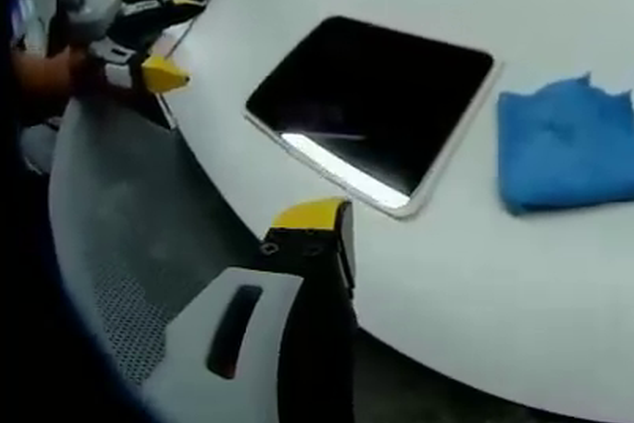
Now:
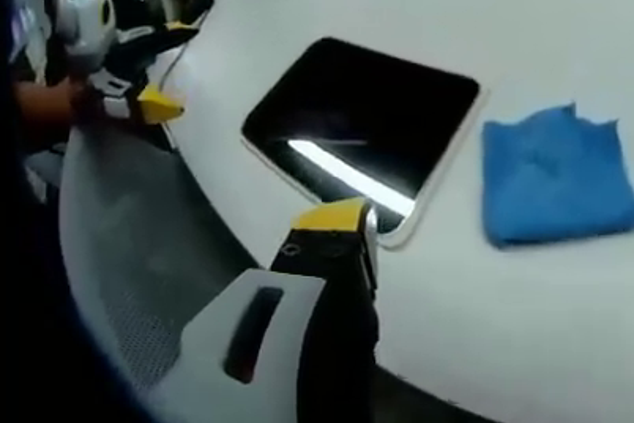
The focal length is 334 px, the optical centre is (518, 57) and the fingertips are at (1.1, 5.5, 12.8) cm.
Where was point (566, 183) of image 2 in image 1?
[583, 151]
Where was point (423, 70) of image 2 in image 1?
[436, 45]
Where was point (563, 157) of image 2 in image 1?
[579, 126]
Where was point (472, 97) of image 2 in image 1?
[486, 70]
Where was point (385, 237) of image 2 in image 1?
[397, 208]
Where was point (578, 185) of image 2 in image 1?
[594, 152]
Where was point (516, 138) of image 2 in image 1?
[531, 107]
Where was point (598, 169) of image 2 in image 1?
[614, 137]
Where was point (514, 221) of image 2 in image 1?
[531, 187]
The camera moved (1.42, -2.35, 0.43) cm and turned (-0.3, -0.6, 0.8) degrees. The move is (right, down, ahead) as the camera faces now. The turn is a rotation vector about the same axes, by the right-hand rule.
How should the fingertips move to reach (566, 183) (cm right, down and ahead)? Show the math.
Same point in image 1: (583, 151)
Lens distortion: too large to triangulate
Estimated depth ≈ 20.5 cm
Right of the camera ≈ 3.1 cm
Down from the camera ≈ 8.3 cm
From the fingertips = (right, down, depth) − fingertips = (3.1, 8.3, 20.5) − (1.1, 5.5, 12.8) = (2.0, 2.8, 7.7) cm
If I closed now, would that point be between the fingertips? no
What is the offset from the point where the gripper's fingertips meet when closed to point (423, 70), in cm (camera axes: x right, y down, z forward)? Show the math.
Same point in image 1: (436, 45)
Lens distortion: small
Without the rotation = (436, 45) rotated by (0.3, 0.6, -0.8) degrees = (440, 44)
Parallax in y = 44 − 70 = -26 px
Pixels from centre = 44 − 57 = -13 px
Depth = (focal length × move down − pixels from centre × move ahead) / parallax = (334 × (-2.35) − (-13) × 0.43) / (-26) = (-784.9 − (-5.59)) / (-26) = -779.31 / (-26) = 30.0 cm
Right of the camera ≈ -8.8 cm
Down from the camera ≈ 1.2 cm
From the fingertips = (right, down, depth) − fingertips = (-8.8, 1.2, 30.0) − (1.1, 5.5, 12.8) = (-9.9, -4.3, 17.2) cm
If I closed now, would that point be between the fingertips? no
